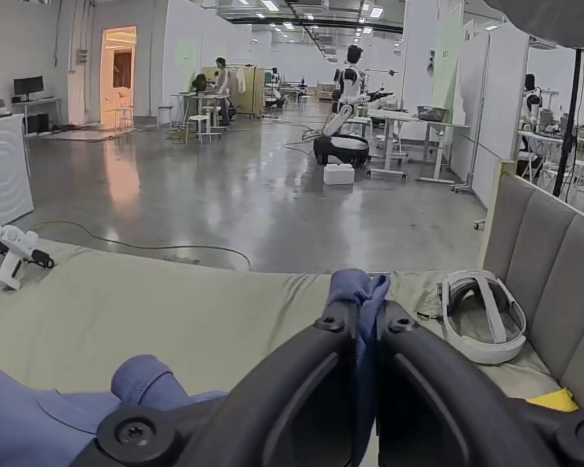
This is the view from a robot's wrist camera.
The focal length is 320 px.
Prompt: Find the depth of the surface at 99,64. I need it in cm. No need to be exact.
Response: I'd say 590 cm.

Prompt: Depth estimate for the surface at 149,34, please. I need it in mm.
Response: It's 5750 mm away.

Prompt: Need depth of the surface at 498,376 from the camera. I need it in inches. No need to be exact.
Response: 22 in from the camera.

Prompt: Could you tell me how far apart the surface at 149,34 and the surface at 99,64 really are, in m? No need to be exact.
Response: approx 1.41 m

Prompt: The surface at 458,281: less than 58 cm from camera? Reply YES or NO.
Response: NO

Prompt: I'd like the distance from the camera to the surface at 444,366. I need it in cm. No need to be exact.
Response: Roughly 7 cm.

